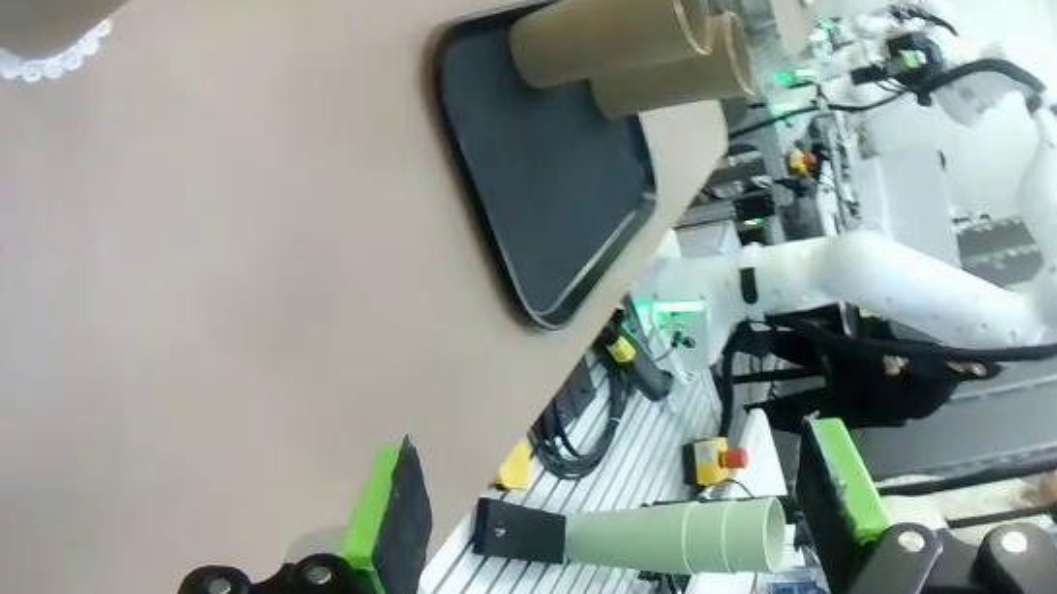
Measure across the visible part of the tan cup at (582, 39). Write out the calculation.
Physical size ~ 16.9 cm
Endpoints: (516, 62), (701, 0)
Apparent size = sqrt((701 - 516)**2 + (62 - 0)**2) = 195 px
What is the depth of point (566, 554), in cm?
77.2
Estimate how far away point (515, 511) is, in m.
0.69
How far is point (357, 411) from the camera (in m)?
0.37
